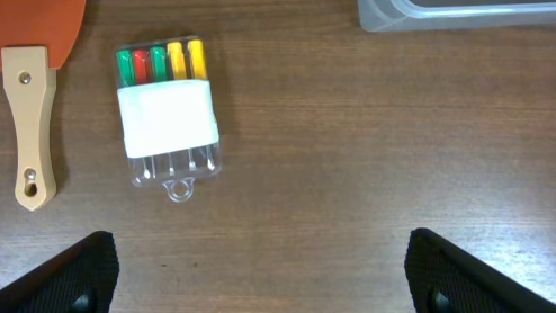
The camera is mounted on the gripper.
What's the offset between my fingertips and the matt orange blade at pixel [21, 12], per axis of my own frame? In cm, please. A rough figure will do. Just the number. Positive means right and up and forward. (-19, 2, 22)
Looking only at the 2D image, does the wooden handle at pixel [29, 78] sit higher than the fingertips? Yes.
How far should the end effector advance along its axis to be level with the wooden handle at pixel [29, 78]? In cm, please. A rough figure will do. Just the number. 20
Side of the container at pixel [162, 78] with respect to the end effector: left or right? left
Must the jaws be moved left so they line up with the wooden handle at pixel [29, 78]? Yes.
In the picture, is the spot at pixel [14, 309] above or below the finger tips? Below.
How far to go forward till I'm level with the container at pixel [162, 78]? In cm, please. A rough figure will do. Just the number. 20
